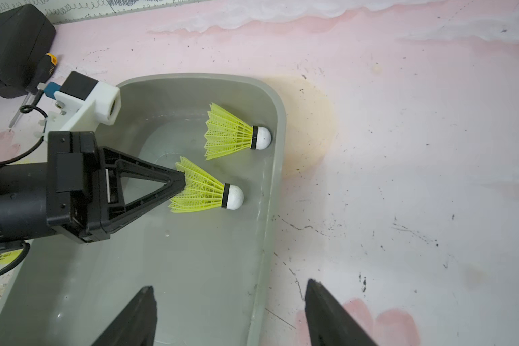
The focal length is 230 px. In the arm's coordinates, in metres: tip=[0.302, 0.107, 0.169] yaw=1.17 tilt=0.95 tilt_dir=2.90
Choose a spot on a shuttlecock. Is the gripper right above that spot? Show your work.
Shuttlecock: pixel (205, 191)
Spot straight below the gripper: (256, 295)
Gap right in the picture ~ -0.052 m
Gap up in the picture ~ 0.092 m
Picture right, in the arm's axes = (cos(yaw), sin(yaw)) = (cos(1.17), sin(1.17)) = (0.390, 0.921)
Picture up, in the arm's axes = (-sin(yaw), cos(yaw)) = (-0.921, 0.390)
Move = gap right * picture right + gap up * picture up = -0.052 * (0.390, 0.921) + 0.092 * (-0.921, 0.390) = (-0.105, -0.012) m
Goal = tip + move = (0.302, 0.107) + (-0.105, -0.012) = (0.197, 0.095) m
Length of the move = sqrt((-0.105)**2 + (-0.012)**2) = 0.106 m
Lined up (within 0.02 m)? 0.106 >= 0.02, so no
